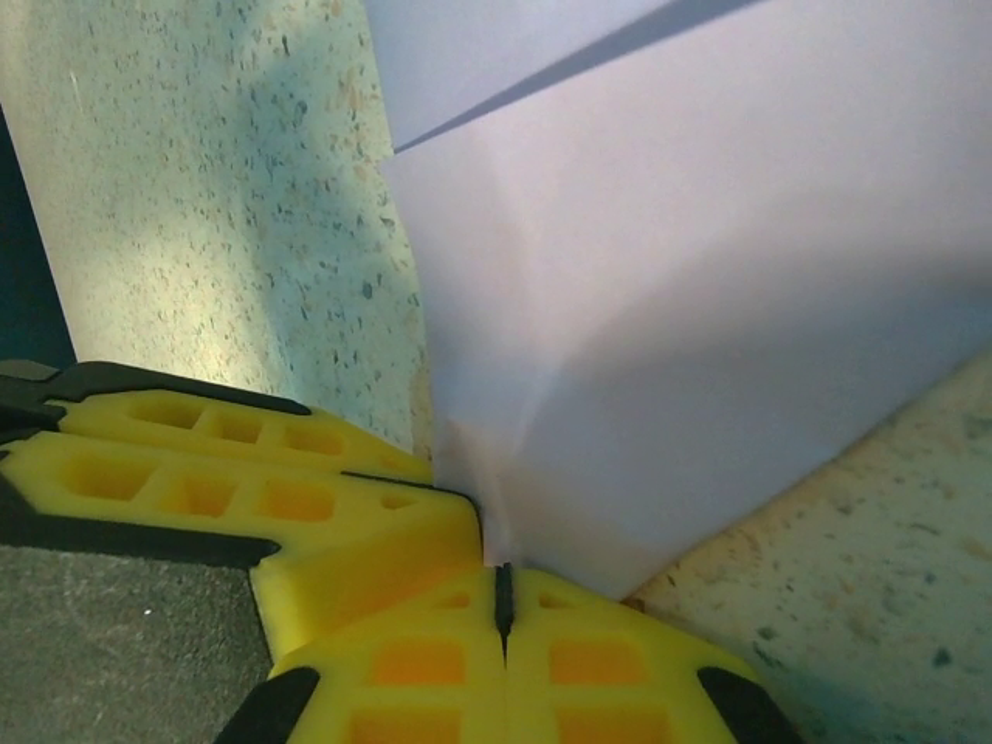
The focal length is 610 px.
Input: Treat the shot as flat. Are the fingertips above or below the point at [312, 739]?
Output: Above.
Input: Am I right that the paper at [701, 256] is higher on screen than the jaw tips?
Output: Yes.
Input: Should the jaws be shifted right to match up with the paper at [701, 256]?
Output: Yes.
